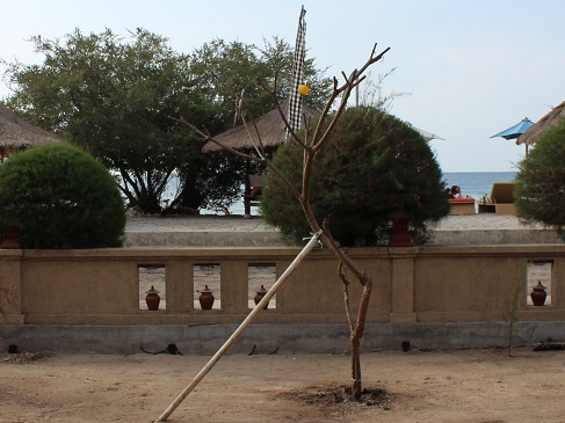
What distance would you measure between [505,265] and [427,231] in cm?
99

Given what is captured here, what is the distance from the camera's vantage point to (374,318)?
10.0 metres

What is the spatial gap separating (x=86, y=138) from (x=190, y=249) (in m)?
15.9

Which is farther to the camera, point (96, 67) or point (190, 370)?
point (96, 67)

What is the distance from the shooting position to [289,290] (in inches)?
390

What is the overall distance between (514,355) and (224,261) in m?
3.17

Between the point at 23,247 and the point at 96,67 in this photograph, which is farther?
the point at 96,67

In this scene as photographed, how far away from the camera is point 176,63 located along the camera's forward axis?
88.0 ft

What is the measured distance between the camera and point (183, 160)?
25.7 m

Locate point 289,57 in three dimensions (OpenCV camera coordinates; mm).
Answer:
(211, -4725, 27750)

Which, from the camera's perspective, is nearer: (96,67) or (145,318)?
(145,318)

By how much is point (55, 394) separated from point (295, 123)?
3137 mm

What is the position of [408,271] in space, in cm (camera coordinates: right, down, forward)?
(136, 65, 1004)

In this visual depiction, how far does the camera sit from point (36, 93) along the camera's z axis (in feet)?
83.9

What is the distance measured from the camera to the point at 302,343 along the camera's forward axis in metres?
9.85

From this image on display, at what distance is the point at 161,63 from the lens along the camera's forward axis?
26512 millimetres

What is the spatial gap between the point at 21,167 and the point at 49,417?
146 inches

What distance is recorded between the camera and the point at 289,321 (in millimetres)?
9901

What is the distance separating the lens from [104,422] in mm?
7139

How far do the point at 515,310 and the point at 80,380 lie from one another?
183 inches

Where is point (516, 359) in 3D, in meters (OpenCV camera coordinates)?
(2.37, 1.50, 9.53)
